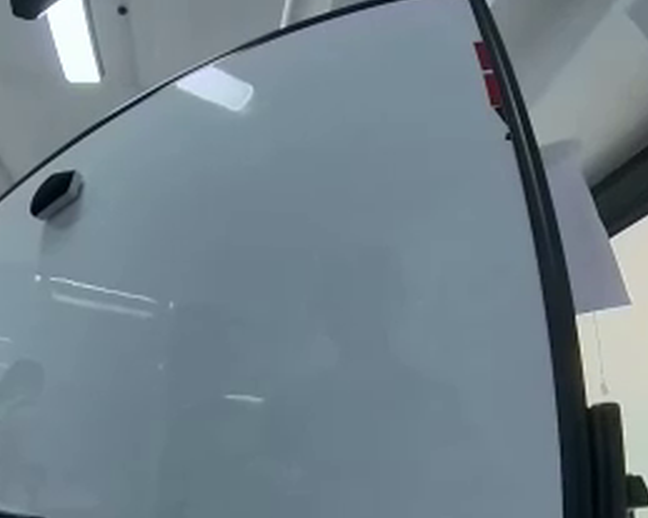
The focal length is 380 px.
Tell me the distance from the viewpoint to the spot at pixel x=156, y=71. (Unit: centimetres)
It's 239 centimetres away.
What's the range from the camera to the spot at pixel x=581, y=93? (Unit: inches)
27 inches or so.
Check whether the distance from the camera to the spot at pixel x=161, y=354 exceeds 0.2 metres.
Yes.
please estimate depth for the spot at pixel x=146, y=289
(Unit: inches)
Its depth is about 17 inches.
